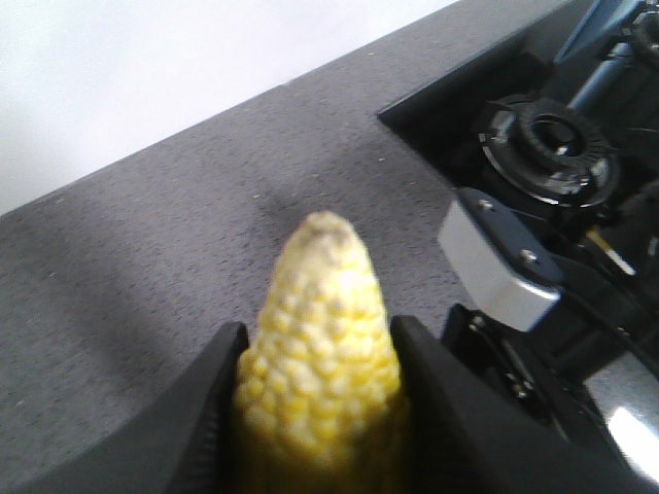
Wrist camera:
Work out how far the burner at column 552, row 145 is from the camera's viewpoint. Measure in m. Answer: The camera is 0.59 meters from the burner at column 552, row 145.
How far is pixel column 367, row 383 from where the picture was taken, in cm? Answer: About 9 centimeters from the camera.
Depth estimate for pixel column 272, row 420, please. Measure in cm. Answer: Close to 9 centimeters.
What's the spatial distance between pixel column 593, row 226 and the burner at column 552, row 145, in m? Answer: I get 0.36 meters.
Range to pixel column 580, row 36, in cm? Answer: I'd say 79 centimeters.
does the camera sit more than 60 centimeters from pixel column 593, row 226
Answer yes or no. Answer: no
